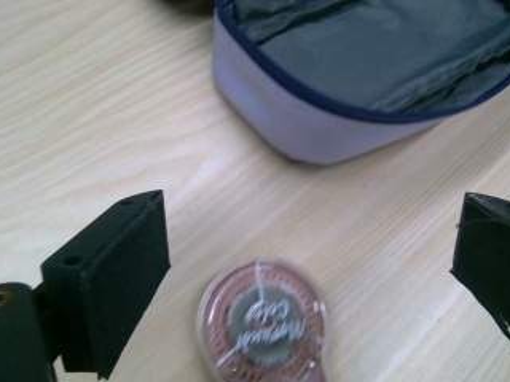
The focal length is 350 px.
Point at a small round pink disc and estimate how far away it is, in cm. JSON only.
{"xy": [260, 322], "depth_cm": 12.9}
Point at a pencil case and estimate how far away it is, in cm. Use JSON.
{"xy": [345, 74], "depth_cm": 20.5}
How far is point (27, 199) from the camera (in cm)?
15.6
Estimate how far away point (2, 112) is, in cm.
17.4
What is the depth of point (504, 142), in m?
0.207
